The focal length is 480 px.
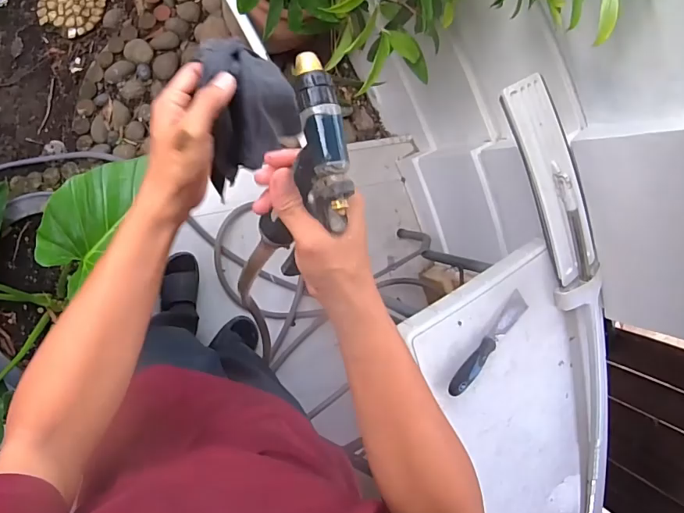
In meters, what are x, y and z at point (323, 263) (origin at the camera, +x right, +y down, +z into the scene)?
(-0.013, 0.005, 0.350)

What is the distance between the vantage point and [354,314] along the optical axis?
363mm

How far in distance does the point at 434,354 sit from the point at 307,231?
1.411ft

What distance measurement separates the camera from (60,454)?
29.6 centimetres

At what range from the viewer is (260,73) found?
1.225 ft

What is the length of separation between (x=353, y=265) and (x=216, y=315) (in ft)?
3.21

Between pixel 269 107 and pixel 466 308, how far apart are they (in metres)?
0.46

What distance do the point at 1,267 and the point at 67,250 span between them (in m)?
0.42

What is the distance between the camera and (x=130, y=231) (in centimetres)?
34.0

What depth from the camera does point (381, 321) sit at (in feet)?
1.20

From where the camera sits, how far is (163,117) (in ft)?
1.13

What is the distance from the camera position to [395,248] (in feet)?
4.66

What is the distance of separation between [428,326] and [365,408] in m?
0.34

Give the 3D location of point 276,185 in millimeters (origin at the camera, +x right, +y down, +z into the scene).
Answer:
(-46, -50, 337)

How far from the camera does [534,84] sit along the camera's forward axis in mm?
704

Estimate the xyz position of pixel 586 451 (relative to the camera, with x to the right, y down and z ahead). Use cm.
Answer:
(55.4, 40.4, 87.8)

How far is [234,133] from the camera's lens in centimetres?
39.5
